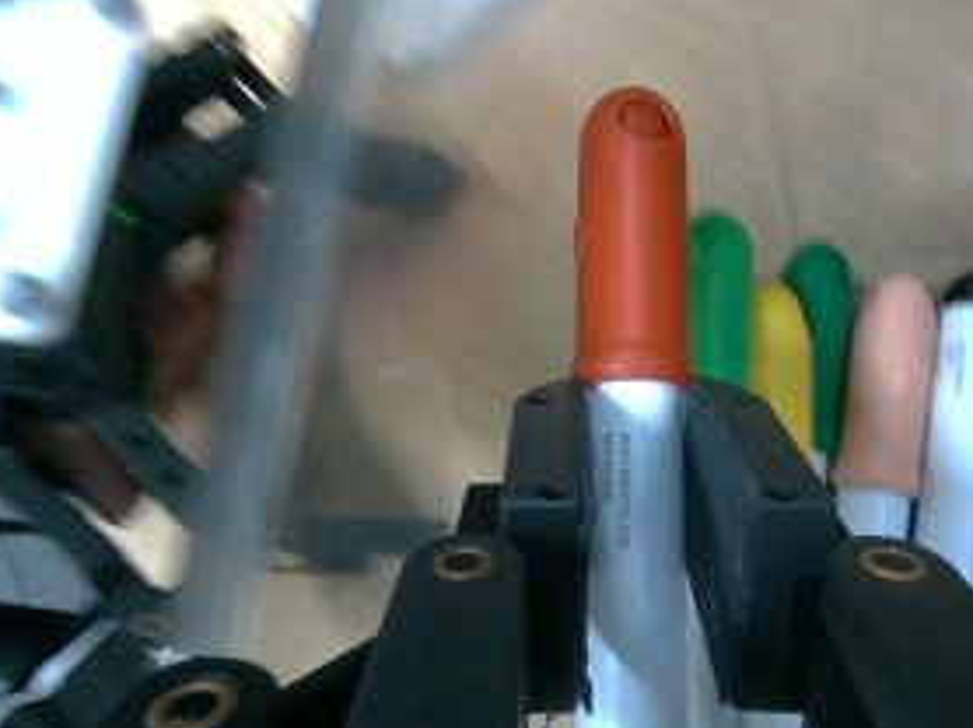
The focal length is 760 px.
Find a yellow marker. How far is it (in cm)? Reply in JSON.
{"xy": [778, 323], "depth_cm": 16.3}
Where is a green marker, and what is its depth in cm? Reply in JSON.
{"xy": [722, 264], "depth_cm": 16.4}
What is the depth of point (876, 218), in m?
0.185
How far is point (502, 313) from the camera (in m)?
0.215
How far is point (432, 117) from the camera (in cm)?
23.6
